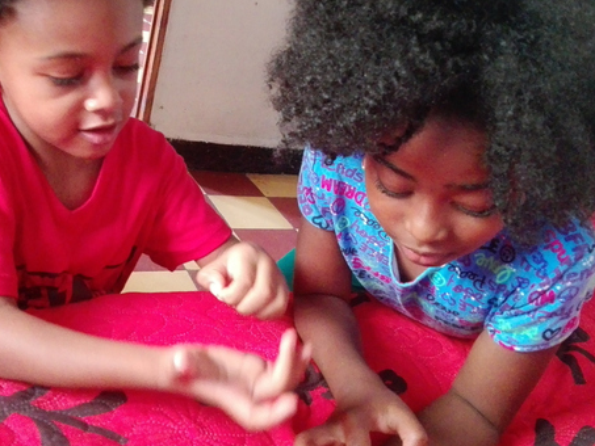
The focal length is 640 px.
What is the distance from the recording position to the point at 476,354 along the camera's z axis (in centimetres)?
77

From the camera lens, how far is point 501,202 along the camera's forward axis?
1.94 feet

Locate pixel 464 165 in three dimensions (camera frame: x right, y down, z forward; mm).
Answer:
(153, -53, 588)

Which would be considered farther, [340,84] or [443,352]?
[443,352]

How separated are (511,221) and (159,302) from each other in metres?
0.42

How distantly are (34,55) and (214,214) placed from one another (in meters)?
0.34

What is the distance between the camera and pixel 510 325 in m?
0.74

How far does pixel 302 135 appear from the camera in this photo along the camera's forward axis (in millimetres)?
659

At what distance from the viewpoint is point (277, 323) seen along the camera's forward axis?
0.81m

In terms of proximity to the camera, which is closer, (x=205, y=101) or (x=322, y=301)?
(x=322, y=301)

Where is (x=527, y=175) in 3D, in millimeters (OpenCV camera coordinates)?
(201, -43, 564)

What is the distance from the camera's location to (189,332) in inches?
29.3

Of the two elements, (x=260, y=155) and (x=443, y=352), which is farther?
(x=260, y=155)

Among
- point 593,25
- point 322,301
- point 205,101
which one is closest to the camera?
point 593,25

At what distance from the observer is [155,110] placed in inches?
81.3

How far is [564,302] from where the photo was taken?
714 millimetres

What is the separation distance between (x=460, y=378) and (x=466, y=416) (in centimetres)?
5

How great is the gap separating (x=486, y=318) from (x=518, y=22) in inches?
15.1

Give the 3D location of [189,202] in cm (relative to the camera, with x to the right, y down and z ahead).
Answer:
(-15, -3, 85)

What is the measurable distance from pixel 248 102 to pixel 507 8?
5.46 feet

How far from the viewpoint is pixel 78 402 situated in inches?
23.7

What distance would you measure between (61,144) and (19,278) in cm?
18

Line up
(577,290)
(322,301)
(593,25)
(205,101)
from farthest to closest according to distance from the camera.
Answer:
1. (205,101)
2. (322,301)
3. (577,290)
4. (593,25)
